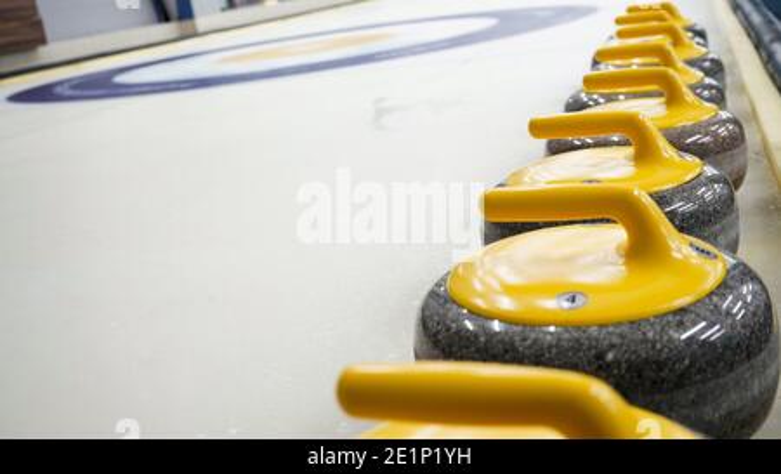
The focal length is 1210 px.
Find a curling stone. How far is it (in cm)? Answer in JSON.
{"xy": [493, 405], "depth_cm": 67.7}
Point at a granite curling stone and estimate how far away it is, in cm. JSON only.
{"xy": [613, 306], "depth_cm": 84.9}
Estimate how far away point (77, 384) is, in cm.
123.3
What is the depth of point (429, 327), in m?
0.913
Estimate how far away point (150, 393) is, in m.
1.192
